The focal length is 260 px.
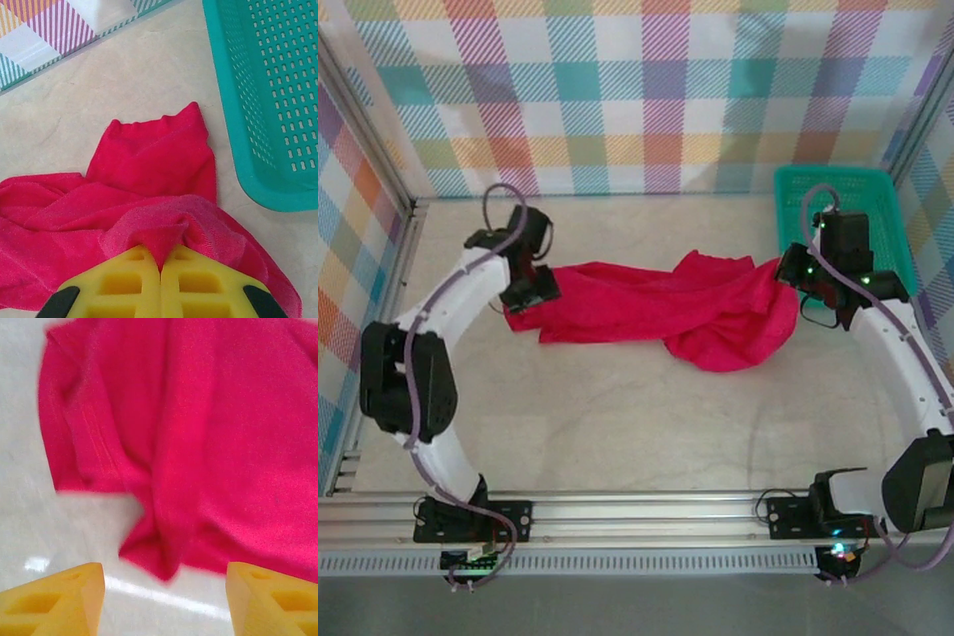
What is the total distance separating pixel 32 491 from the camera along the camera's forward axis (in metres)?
0.187

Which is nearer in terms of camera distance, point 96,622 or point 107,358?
point 96,622

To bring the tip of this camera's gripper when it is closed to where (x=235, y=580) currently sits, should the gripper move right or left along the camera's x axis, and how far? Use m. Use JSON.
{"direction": "right", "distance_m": 0.022}

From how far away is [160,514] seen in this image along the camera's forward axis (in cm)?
17.1

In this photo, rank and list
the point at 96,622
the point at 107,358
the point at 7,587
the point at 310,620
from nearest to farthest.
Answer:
1. the point at 310,620
2. the point at 96,622
3. the point at 107,358
4. the point at 7,587

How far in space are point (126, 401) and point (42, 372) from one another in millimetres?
62

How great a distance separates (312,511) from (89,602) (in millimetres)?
163

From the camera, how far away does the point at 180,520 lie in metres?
0.172

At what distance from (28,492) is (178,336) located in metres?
0.147

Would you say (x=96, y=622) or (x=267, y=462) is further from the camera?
(x=267, y=462)

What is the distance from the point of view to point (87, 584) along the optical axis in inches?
2.95

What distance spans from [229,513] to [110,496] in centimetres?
8.5

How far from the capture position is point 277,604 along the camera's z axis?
0.203ft

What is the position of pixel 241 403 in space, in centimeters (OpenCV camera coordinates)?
(5.5, -4.8, 17.0)

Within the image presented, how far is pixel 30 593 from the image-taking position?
0.070m

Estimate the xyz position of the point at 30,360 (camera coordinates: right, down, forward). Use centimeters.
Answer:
(-8.6, -7.7, 17.3)

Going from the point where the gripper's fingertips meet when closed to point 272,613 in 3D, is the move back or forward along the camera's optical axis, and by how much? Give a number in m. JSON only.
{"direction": "back", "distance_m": 0.034}

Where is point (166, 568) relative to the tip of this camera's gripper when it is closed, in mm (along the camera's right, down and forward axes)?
(3, 26, 82)

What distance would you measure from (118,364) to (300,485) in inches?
5.70

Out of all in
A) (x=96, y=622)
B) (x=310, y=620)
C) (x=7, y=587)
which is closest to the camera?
(x=310, y=620)

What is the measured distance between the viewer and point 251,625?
2.75 inches

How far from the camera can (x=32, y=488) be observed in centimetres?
18.7

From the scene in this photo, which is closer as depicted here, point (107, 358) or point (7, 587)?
point (107, 358)

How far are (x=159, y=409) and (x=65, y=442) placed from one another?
7.1 cm

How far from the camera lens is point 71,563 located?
198mm

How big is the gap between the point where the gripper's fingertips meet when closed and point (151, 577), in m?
0.122

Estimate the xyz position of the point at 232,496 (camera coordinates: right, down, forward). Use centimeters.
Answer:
(4.9, 1.3, 17.4)
